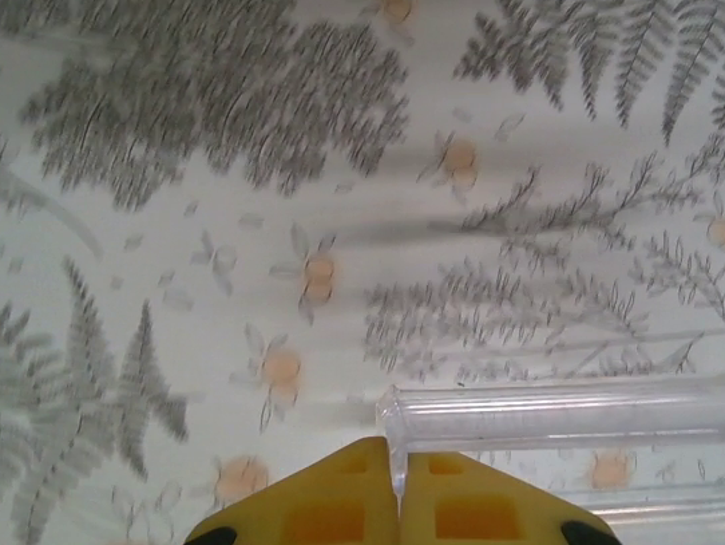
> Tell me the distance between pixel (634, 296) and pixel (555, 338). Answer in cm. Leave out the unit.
3.4
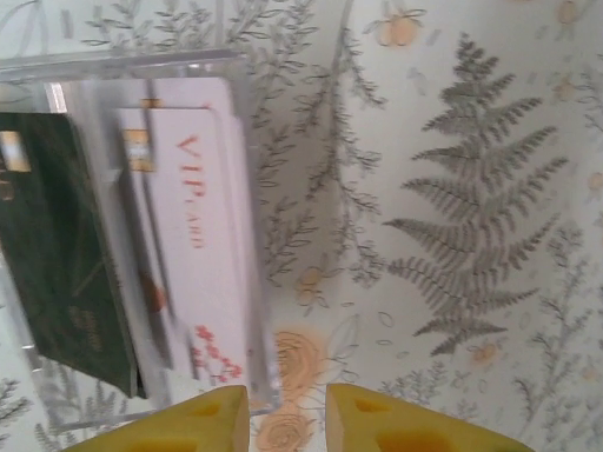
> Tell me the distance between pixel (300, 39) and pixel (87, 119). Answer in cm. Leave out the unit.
8.8
